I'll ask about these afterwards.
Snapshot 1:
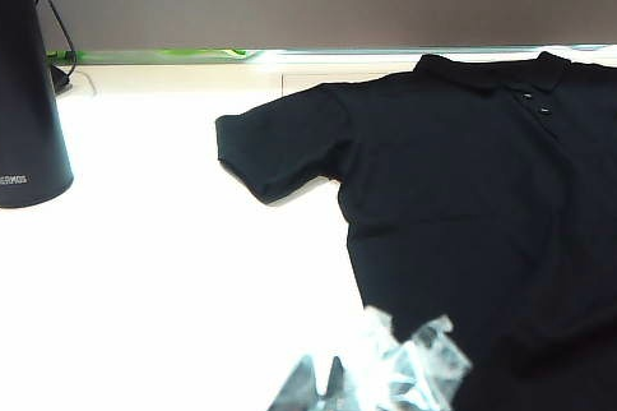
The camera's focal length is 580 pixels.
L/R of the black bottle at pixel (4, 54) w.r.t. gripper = left
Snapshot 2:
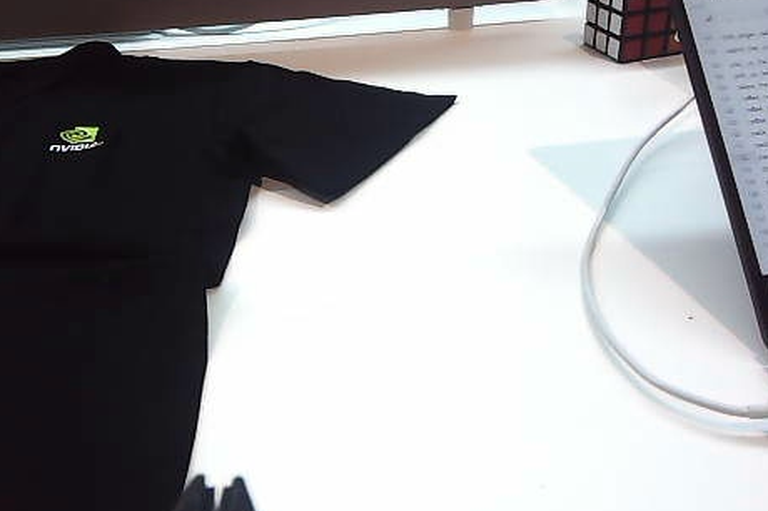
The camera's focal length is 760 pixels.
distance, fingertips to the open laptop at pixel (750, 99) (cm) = 32.6
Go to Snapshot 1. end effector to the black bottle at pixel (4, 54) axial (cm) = 31.5
